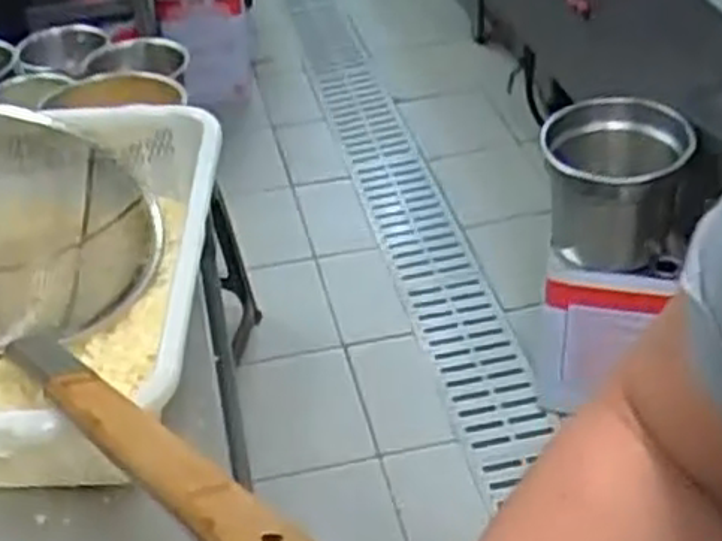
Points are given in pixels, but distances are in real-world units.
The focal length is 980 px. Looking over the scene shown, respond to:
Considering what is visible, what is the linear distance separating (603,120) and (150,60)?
84.3 cm

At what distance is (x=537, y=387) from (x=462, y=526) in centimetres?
40.1

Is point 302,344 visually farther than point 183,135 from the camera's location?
Yes

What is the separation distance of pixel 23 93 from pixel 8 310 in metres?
0.589

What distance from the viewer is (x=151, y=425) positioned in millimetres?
546

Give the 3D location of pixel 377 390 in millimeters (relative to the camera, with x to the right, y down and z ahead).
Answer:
(37, 271, 2206)

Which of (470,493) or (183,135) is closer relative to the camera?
(183,135)

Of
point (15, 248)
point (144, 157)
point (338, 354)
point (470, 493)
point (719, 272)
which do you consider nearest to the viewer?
point (719, 272)

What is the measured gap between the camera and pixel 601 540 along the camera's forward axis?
416mm

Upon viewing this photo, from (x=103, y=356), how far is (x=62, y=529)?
0.456 feet

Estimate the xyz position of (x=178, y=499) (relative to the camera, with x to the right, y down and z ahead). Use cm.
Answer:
(-8.7, 10.9, 46.5)

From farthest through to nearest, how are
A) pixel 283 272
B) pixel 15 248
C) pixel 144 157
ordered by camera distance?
1. pixel 283 272
2. pixel 144 157
3. pixel 15 248

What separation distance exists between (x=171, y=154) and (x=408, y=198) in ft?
6.349

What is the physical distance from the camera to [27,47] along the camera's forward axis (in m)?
1.455

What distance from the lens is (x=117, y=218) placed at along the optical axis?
0.939 m

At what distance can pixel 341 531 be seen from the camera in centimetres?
185.4

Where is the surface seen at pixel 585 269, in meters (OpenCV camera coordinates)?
(0.407, -0.001, 1.787)

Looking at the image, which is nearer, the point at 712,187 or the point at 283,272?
the point at 712,187

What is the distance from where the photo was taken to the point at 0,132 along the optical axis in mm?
985

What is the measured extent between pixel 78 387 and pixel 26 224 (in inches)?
14.68

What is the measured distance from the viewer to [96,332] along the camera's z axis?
0.799m

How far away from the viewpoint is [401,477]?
1984mm

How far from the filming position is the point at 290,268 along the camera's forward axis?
260.6cm
